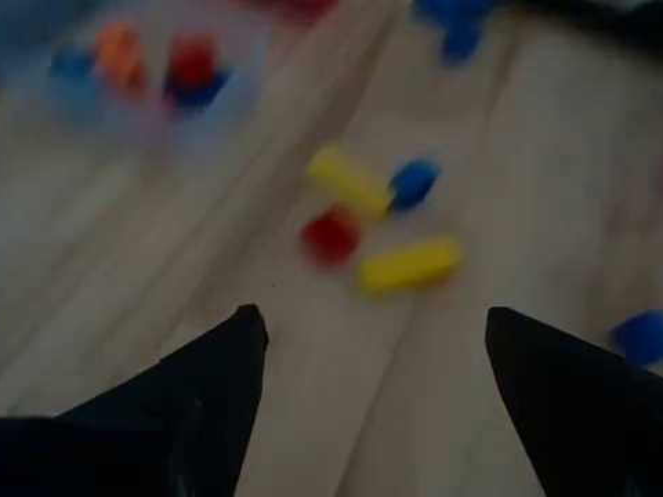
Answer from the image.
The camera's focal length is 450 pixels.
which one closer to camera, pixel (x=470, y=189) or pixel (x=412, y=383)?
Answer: pixel (x=412, y=383)
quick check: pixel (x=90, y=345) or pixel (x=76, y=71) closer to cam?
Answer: pixel (x=90, y=345)
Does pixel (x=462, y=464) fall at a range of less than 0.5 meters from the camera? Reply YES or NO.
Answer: YES
